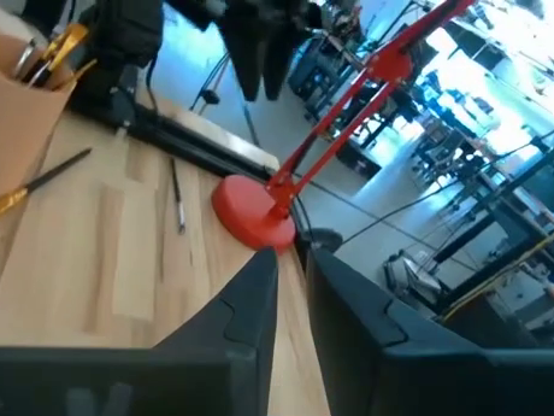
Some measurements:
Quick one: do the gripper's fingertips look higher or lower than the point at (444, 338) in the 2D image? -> higher
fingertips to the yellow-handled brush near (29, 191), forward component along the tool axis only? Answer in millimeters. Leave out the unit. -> 278
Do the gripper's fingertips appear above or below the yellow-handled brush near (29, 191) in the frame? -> below
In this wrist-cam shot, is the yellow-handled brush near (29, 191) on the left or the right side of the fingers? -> left
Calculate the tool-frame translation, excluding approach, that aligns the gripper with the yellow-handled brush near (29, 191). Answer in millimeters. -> 244 left; 54 down
